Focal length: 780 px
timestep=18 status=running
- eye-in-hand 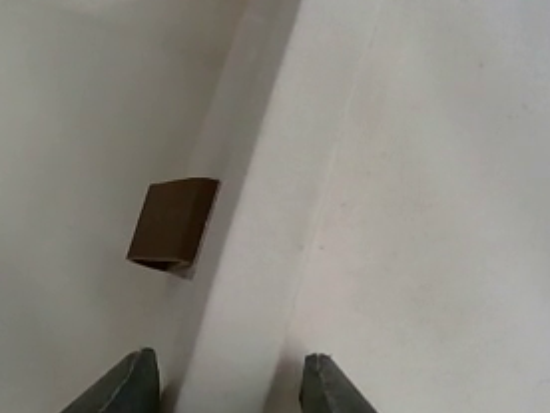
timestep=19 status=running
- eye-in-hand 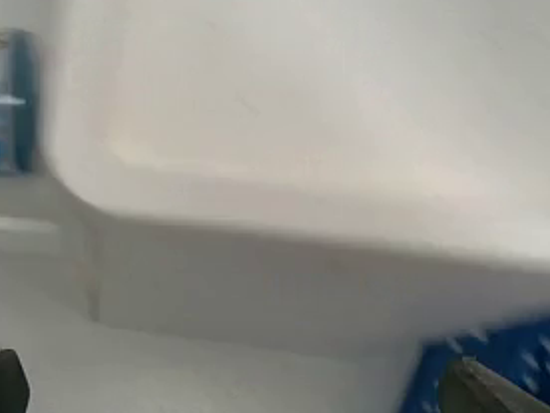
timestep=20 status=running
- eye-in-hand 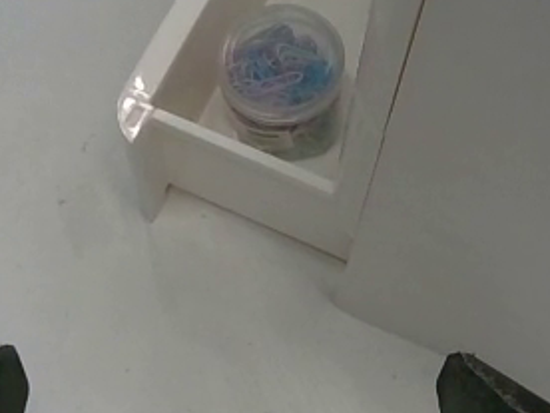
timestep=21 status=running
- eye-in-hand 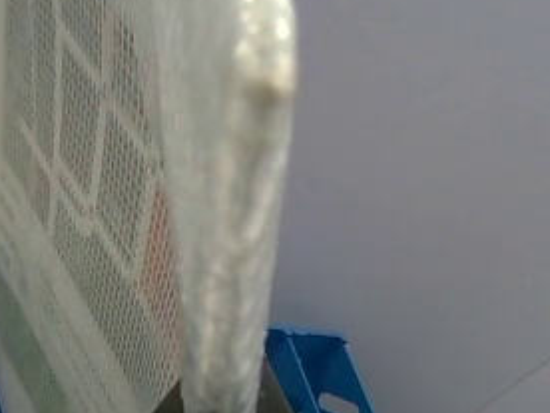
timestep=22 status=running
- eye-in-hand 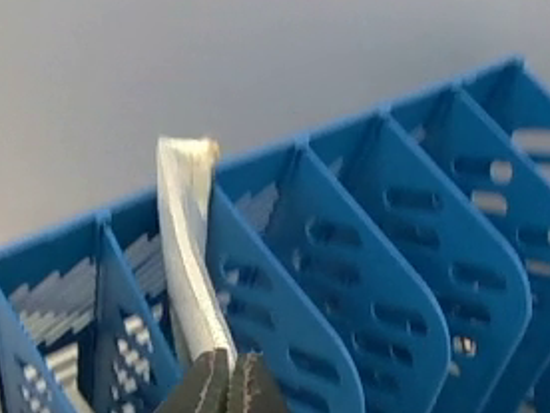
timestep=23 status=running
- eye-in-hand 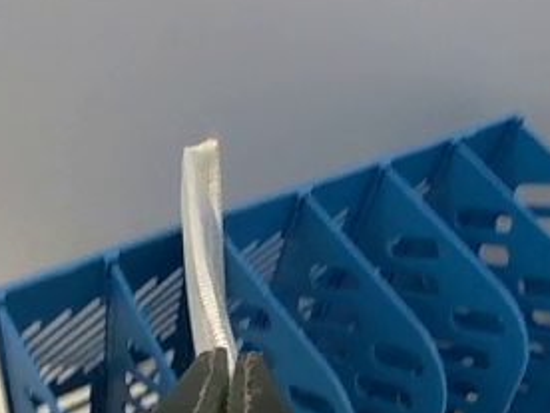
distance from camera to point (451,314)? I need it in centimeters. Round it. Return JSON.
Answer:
{"estimate_cm": 40}
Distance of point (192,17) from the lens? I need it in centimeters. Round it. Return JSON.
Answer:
{"estimate_cm": 43}
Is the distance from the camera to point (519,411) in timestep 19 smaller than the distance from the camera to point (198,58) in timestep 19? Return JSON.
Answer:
{"estimate": true}
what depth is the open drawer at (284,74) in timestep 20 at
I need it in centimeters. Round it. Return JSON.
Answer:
{"estimate_cm": 37}
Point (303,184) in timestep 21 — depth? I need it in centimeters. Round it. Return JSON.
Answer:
{"estimate_cm": 51}
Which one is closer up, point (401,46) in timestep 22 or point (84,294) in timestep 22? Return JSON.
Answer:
{"estimate": "point (84,294) in timestep 22"}
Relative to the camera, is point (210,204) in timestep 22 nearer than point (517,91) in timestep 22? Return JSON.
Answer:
{"estimate": true}
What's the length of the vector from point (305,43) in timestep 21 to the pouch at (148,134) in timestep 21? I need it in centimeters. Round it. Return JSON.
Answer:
{"estimate_cm": 31}
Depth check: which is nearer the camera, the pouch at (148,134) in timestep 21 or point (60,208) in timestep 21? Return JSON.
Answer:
{"estimate": "pouch at (148,134) in timestep 21"}
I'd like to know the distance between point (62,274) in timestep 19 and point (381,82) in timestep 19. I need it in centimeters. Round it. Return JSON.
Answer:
{"estimate_cm": 26}
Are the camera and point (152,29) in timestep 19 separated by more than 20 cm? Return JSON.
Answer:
{"estimate": true}
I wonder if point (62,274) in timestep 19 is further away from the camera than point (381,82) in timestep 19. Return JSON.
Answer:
{"estimate": true}
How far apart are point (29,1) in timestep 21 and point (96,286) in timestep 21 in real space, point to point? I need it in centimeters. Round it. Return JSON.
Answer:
{"estimate_cm": 8}
